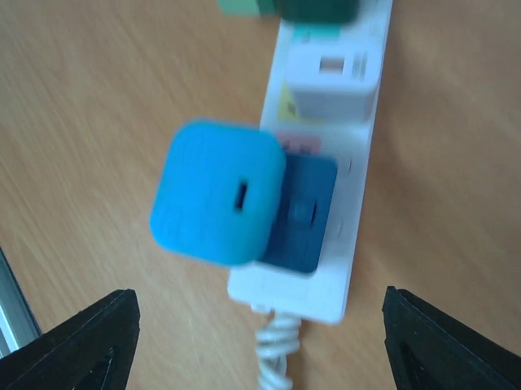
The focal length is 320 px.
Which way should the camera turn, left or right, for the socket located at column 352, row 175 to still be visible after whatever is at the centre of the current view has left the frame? Right
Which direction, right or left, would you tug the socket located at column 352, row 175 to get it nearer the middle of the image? Left
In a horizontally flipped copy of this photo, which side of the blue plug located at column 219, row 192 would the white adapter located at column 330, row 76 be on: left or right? Left
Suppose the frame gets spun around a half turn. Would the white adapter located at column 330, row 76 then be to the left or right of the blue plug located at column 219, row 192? Left
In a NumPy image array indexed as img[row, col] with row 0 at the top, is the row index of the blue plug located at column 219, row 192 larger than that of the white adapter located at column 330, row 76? Yes
